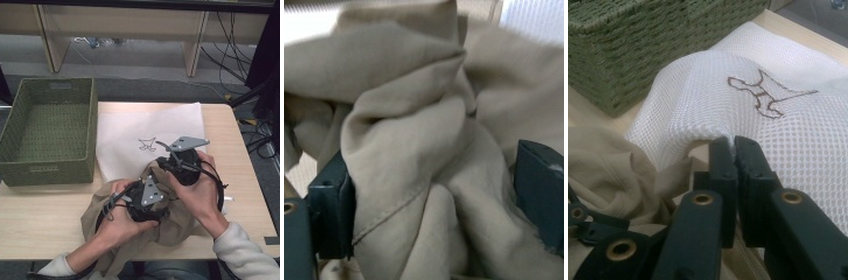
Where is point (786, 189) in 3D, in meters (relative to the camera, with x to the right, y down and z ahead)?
(0.023, 0.014, 0.074)

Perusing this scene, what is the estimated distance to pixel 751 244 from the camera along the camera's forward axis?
8.0 centimetres

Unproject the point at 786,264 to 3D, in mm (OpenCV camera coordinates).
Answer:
(20, 31, 63)

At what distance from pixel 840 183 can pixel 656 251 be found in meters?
0.117

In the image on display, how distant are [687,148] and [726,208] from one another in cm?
6.3

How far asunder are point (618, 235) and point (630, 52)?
0.260 m

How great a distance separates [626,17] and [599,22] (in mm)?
32

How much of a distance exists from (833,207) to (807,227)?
89 millimetres

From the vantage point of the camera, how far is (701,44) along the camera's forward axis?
381 millimetres

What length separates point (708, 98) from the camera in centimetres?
16.4

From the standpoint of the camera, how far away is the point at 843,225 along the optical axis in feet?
0.444

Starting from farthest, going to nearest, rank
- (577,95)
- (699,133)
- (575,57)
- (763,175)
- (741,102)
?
(577,95) → (575,57) → (741,102) → (699,133) → (763,175)

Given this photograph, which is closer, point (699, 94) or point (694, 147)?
point (694, 147)

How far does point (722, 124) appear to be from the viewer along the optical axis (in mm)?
133

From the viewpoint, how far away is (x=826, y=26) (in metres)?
1.625

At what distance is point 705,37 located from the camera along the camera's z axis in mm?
379

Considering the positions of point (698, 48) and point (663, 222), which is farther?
point (698, 48)

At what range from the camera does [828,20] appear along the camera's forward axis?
1.667 meters

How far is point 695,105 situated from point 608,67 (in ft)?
0.522

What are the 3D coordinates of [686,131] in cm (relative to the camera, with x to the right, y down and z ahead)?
(-1.1, -0.4, 13.0)

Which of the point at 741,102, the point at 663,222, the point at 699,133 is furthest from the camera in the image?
the point at 663,222

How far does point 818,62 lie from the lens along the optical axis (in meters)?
0.390

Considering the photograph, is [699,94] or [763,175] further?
[699,94]
